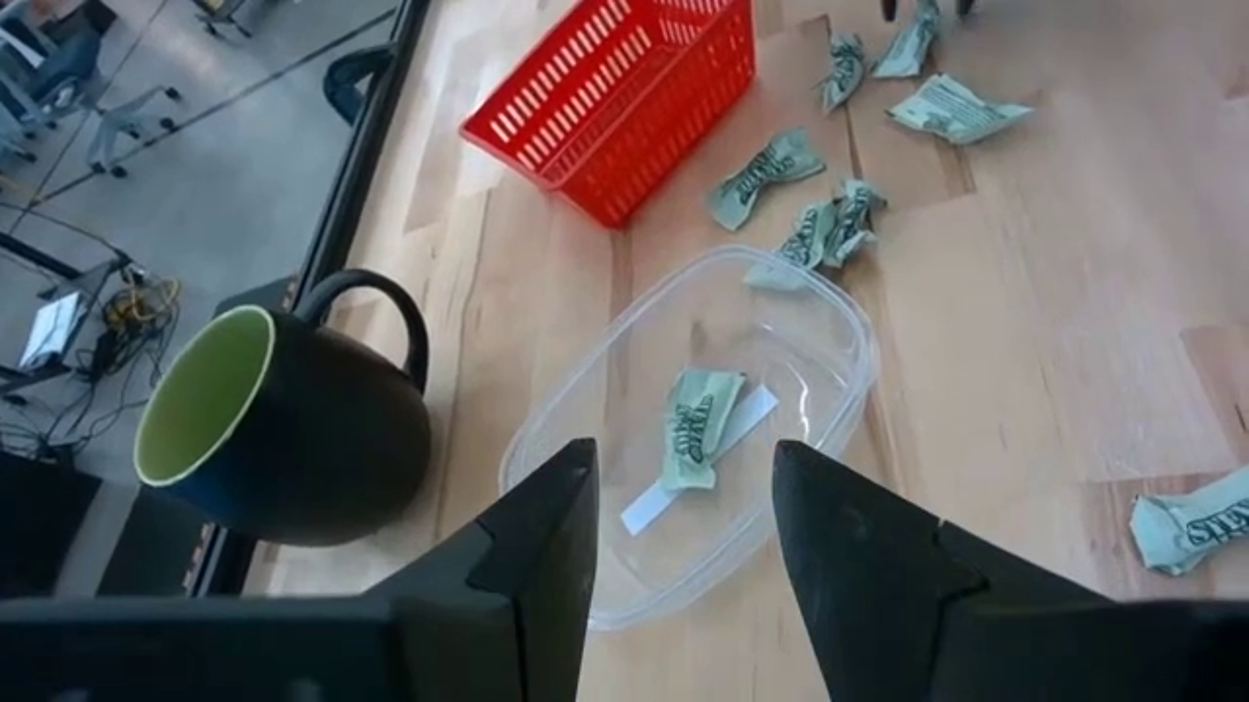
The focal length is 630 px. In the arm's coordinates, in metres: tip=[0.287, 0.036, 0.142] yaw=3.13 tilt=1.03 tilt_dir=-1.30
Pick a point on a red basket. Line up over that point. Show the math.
Red basket: pixel (596, 147)
Spot straight below the gripper: (838, 634)
Offset right in the picture ≈ -0.061 m
Offset up in the picture ≈ 0.212 m
Picture right, in the arm's axes = (cos(yaw), sin(yaw)) = (cos(3.13), sin(3.13)) = (-1.000, 0.012)
Picture up, in the arm's axes = (-sin(yaw), cos(yaw)) = (-0.012, -1.000)
Move = offset right × picture right + offset up × picture up = -0.061 × (-1.000, 0.012) + 0.212 × (-0.012, -1.000) = (0.058, -0.213) m
Target = tip + move = (0.287, 0.036) + (0.058, -0.213) = (0.345, -0.177) m
Length of the move = √(0.058² + (-0.213)²) = 0.221 m
Lined up before moving (within 0.02 m)? 0.221 ≥ 0.02, so no
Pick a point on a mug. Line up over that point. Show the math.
Mug: pixel (283, 426)
Spot straight below the gripper: (838, 634)
Offset right in the picture ≈ -0.188 m
Offset up in the picture ≈ 0.078 m
Picture right, in the arm's axes = (cos(yaw), sin(yaw)) = (cos(3.13), sin(3.13)) = (-1.000, 0.012)
Picture up, in the arm's axes = (-sin(yaw), cos(yaw)) = (-0.012, -1.000)
Move = offset right × picture right + offset up × picture up = -0.188 × (-1.000, 0.012) + 0.078 × (-0.012, -1.000) = (0.187, -0.080) m
Target = tip + move = (0.287, 0.036) + (0.187, -0.080) = (0.474, -0.044) m
Length of the move = √(0.187² + (-0.080)²) = 0.203 m
Lined up before moving (within 0.02 m)? 0.203 ≥ 0.02, so no
